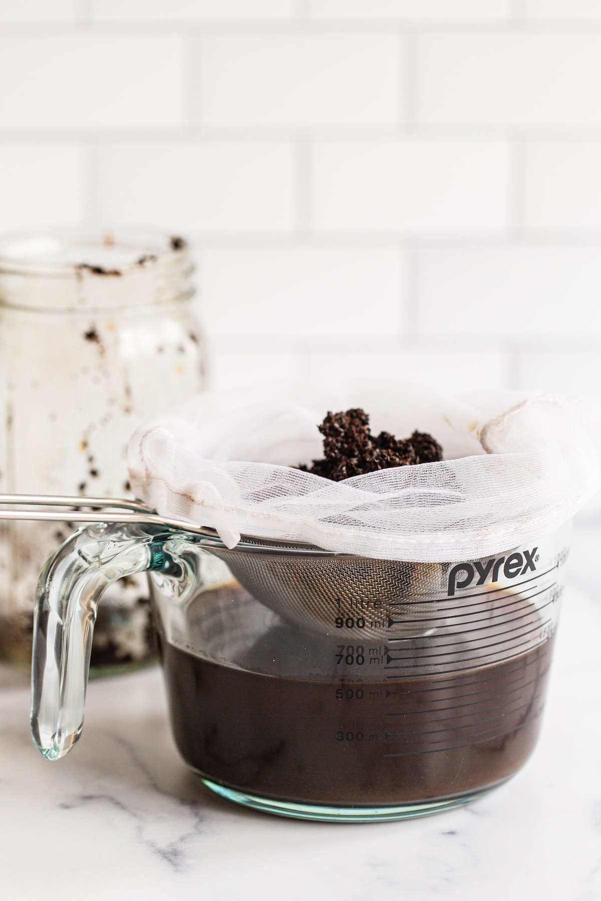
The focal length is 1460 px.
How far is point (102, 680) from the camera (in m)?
0.677
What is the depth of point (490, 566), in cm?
52.6
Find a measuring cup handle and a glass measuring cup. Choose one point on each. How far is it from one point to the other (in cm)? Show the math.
Measuring cup handle: at (76, 624), depth: about 53.6 cm
Glass measuring cup: at (316, 664), depth: about 52.4 cm
Difference across the image: about 8.9 cm
Depth difference = 53.6 - 52.4 = 1.2 cm
Distance = sqrt(difference across the image^2 + depth difference^2) = sqrt(8.9^2 + 1.2^2) = 9.0 cm
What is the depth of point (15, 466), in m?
0.659
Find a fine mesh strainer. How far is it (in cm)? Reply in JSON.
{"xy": [333, 585], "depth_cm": 51.8}
